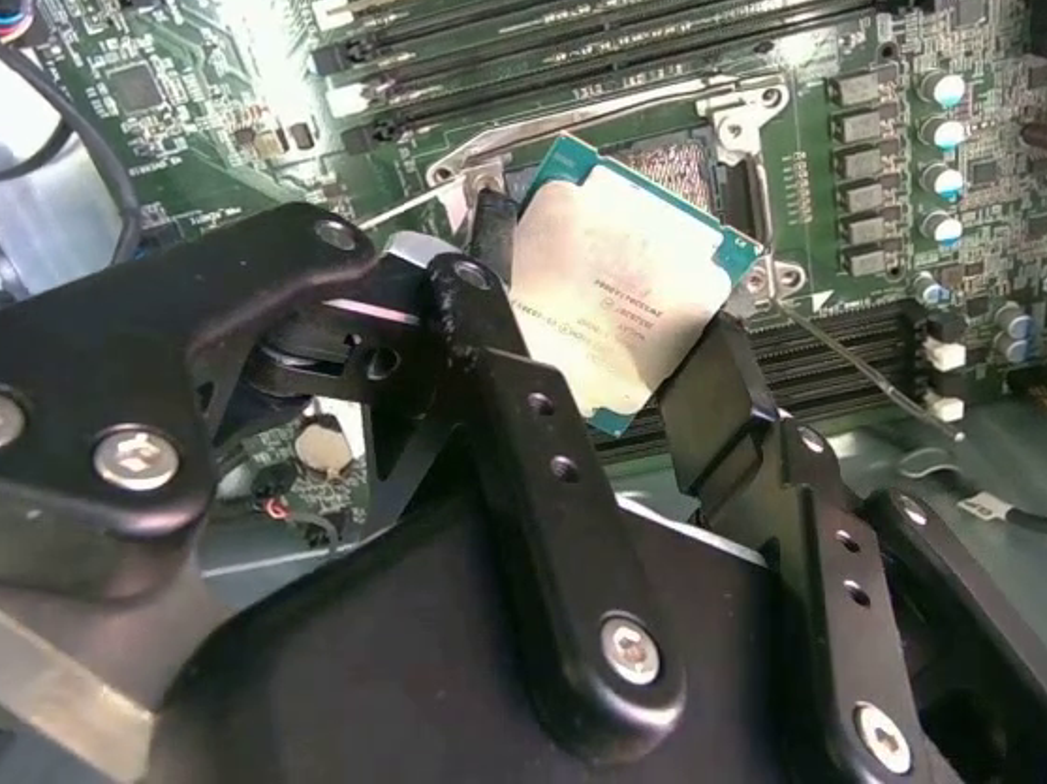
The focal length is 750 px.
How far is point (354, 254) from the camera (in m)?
0.10
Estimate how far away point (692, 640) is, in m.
0.08
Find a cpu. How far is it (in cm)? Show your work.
Location: (630, 267)
Edge pixels: (511, 237), (694, 345)
Apparent size = √((694 − 511)² + (345 − 237)²) = 212 px
Actual size ≈ 4.2 cm
Depth = focal length × actual size / apparent size = 750 × 4.2 / 212 = 14.9 cm
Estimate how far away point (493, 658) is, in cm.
6.4
